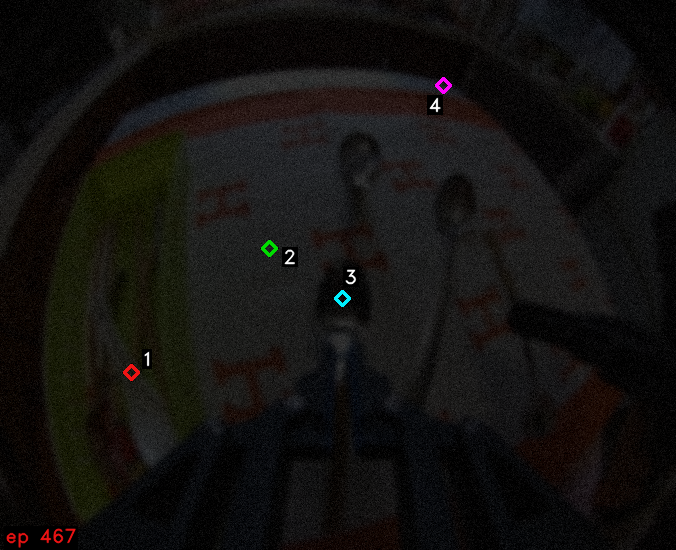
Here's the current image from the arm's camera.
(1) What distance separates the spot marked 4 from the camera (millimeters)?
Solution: About 394 millimetres
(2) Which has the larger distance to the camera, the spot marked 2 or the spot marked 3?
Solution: The spot marked 2
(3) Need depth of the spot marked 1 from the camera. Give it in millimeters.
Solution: About 116 millimetres
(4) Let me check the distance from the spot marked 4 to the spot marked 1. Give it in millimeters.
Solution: About 659 millimetres
